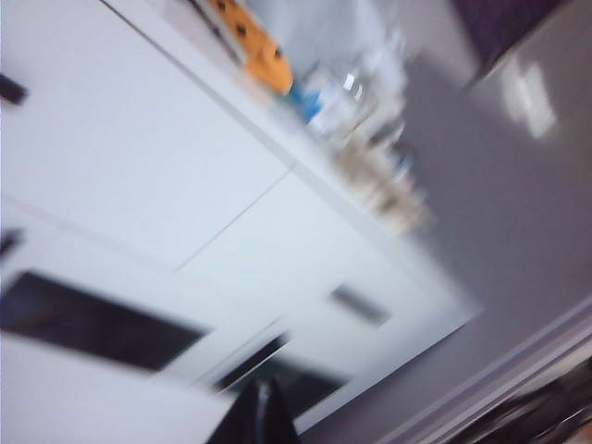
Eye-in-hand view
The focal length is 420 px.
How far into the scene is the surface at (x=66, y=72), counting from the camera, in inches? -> It's roughly 12.7 inches from the lens.
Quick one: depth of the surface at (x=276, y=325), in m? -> I'd estimate 0.648 metres.
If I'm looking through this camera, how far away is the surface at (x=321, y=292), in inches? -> I'd estimate 24.8 inches.
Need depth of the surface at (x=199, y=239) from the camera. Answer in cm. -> 47.8 centimetres from the camera.
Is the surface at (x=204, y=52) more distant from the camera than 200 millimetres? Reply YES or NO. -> YES
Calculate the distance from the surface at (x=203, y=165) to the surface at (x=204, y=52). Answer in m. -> I'd say 0.104 metres.
